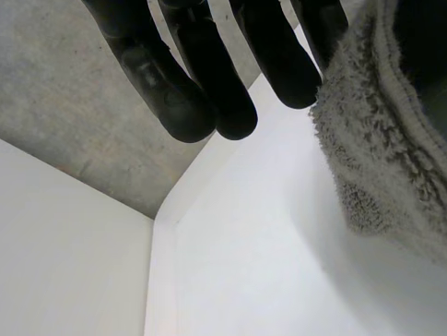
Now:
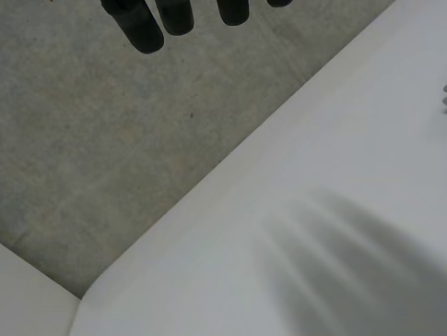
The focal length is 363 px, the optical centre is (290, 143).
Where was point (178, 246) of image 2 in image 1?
[240, 153]
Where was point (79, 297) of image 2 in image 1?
[152, 218]
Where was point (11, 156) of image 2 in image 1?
[54, 86]
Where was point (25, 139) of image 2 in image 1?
[62, 66]
